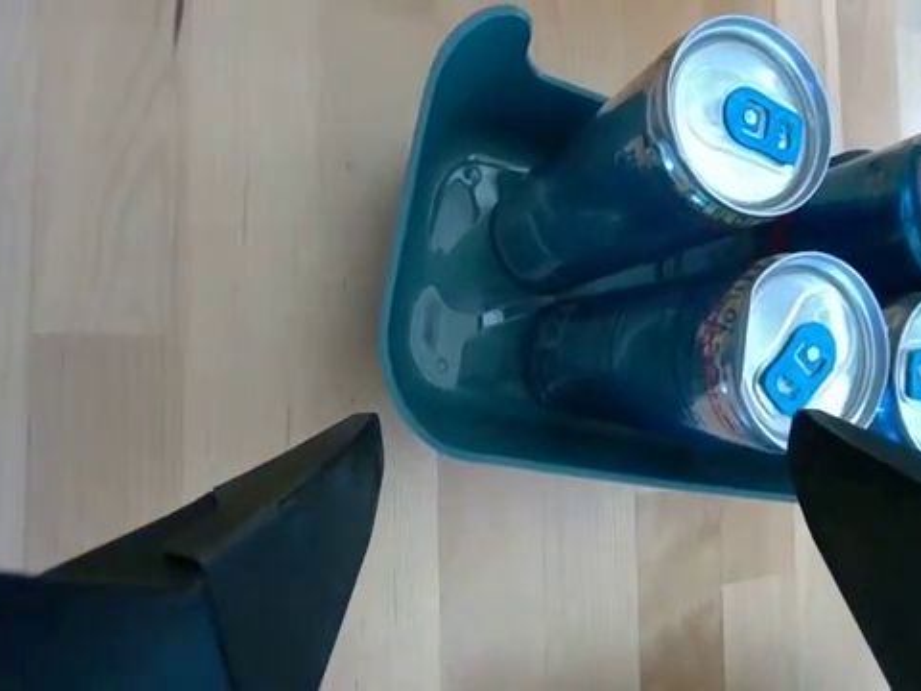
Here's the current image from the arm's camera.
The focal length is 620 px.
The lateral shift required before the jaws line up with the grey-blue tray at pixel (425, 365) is two inches left.
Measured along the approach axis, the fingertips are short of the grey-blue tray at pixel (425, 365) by six inches.
